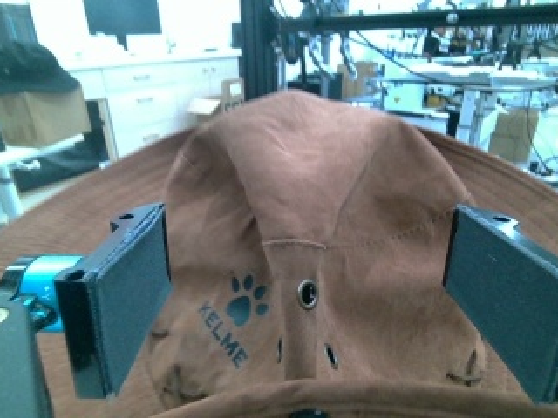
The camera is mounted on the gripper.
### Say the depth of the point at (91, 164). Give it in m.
2.61 m

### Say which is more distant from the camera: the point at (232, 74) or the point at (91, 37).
The point at (232, 74)

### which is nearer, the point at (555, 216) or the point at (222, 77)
The point at (555, 216)

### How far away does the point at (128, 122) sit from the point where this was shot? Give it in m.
2.71 m

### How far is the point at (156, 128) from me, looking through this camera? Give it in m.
2.89 m

